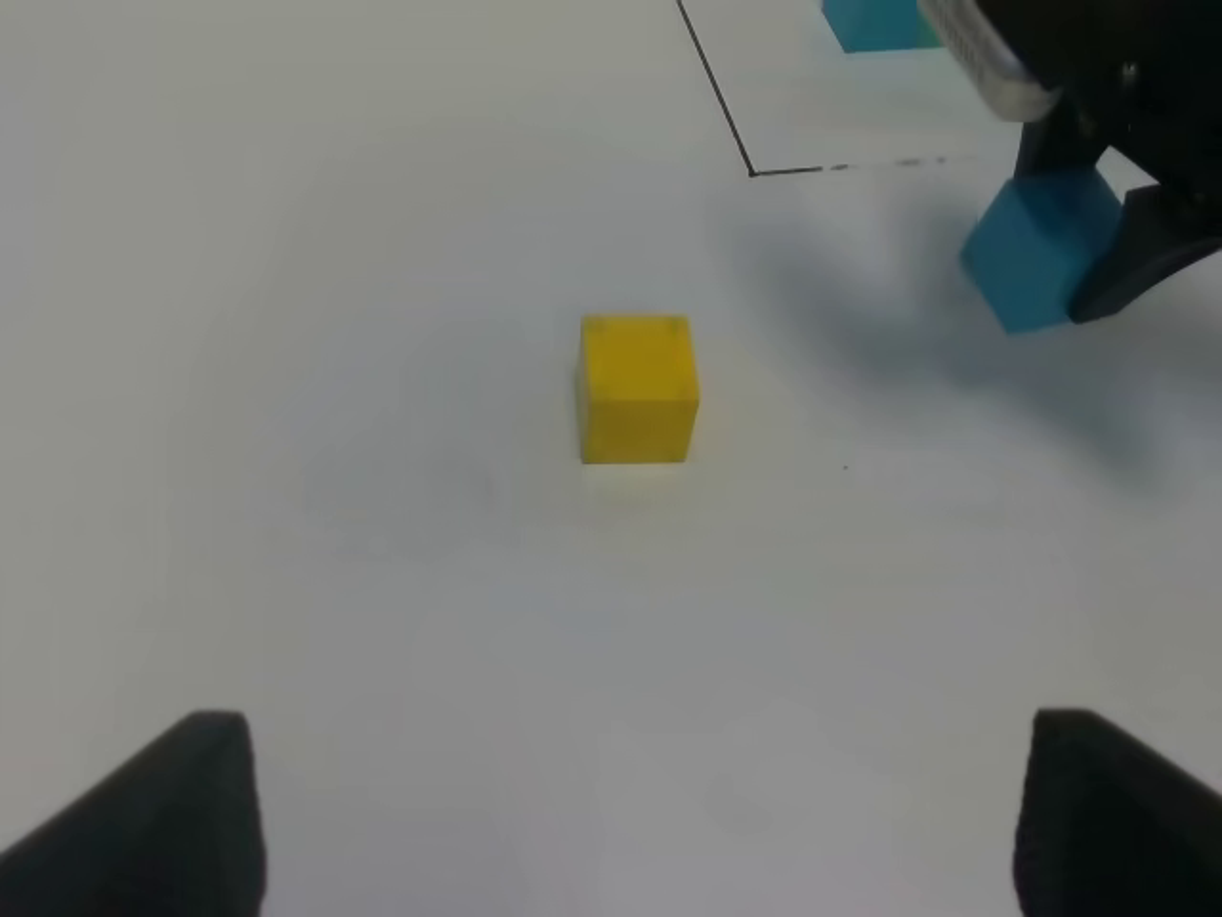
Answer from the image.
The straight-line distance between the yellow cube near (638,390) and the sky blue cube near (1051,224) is 153 mm.
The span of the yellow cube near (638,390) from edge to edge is 42 mm.
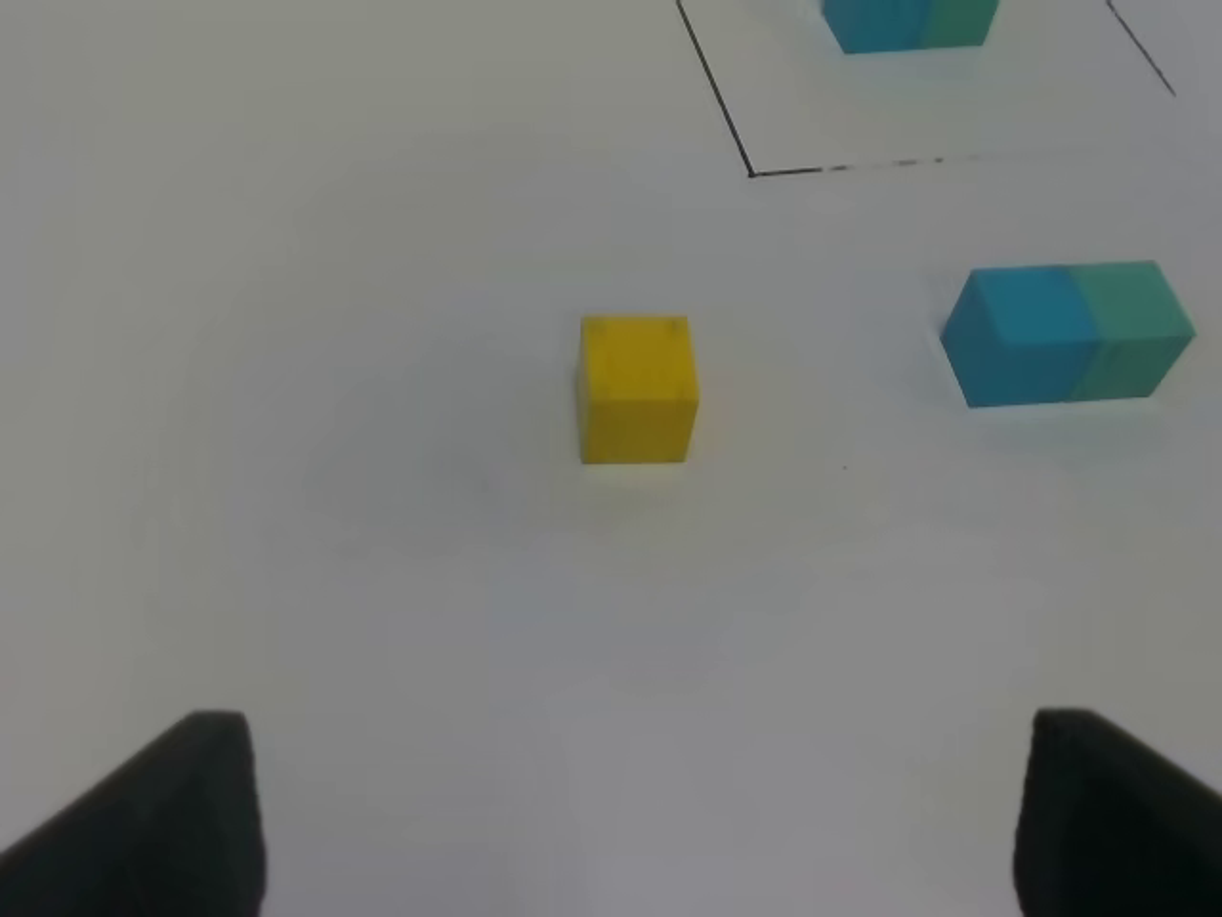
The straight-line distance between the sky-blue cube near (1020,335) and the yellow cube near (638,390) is 154 mm.
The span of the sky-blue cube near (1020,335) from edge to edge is 62 mm.
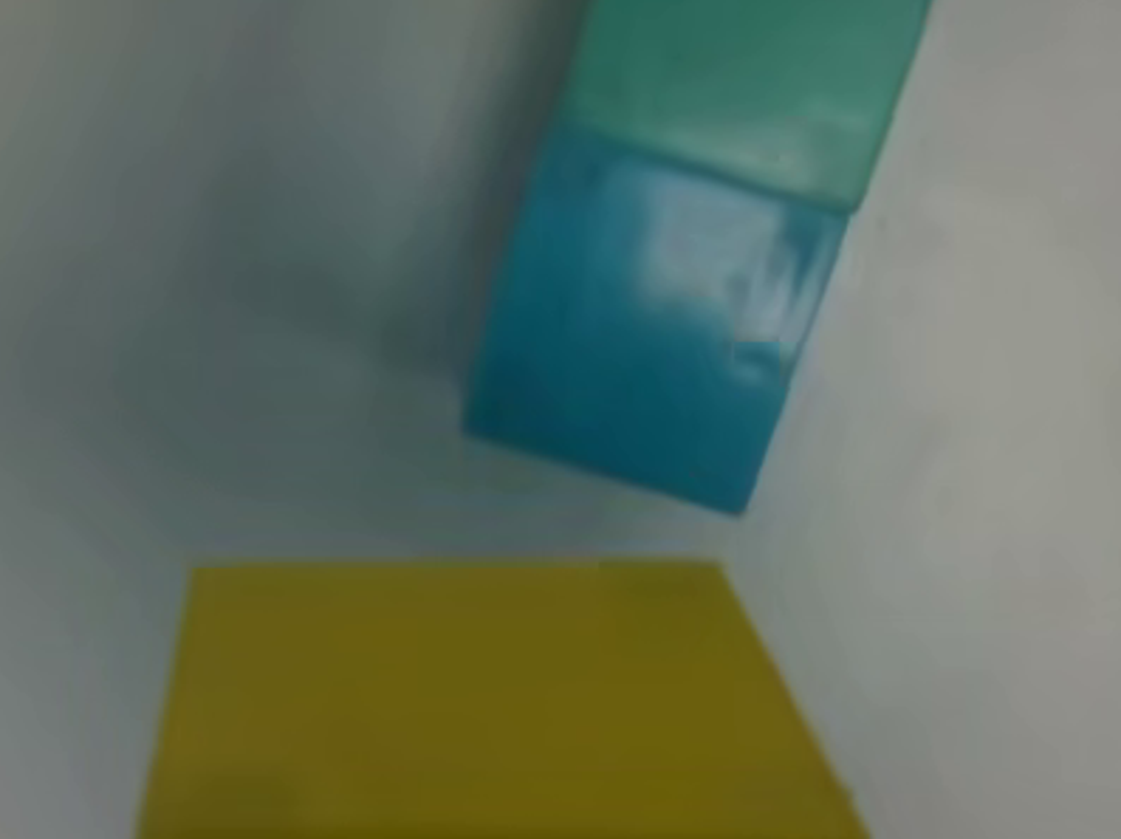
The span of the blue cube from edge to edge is 41 mm.
